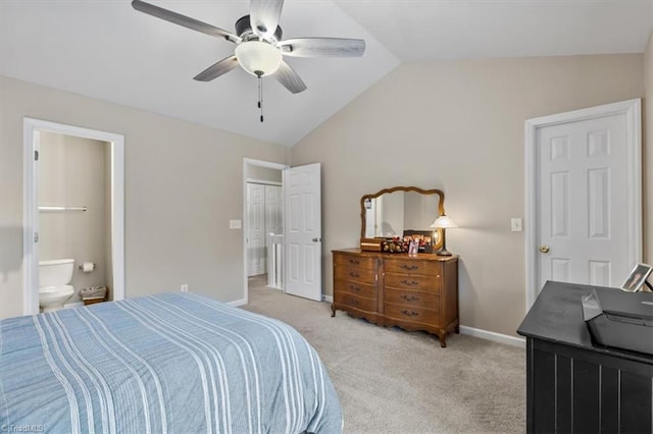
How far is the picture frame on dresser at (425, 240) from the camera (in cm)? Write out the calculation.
Opposite edges: (403, 236), (440, 236)
Actual span ≈ 41.9 cm
Span in the image = 440 - 403 = 37 px
Focal length ≈ 300 px
Distance = focal length * actual span / span in the image = 300 * 41.9 / 37 = 339.7 cm
